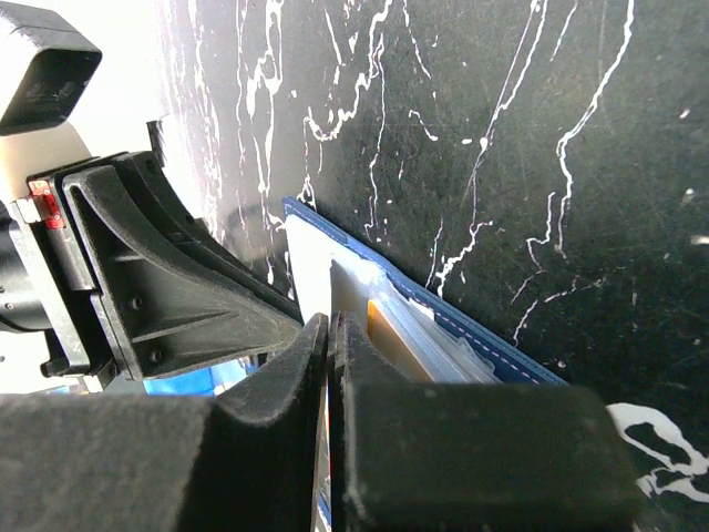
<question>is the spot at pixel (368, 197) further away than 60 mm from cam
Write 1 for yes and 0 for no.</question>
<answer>1</answer>
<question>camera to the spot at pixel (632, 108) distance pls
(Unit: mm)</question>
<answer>70</answer>
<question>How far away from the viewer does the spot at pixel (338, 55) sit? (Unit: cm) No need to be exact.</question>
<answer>14</answer>
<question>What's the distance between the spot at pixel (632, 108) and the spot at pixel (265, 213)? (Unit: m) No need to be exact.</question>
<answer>0.21</answer>
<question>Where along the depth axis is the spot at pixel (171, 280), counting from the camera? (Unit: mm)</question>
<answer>198</answer>
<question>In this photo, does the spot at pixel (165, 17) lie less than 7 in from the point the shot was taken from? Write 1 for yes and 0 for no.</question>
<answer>0</answer>
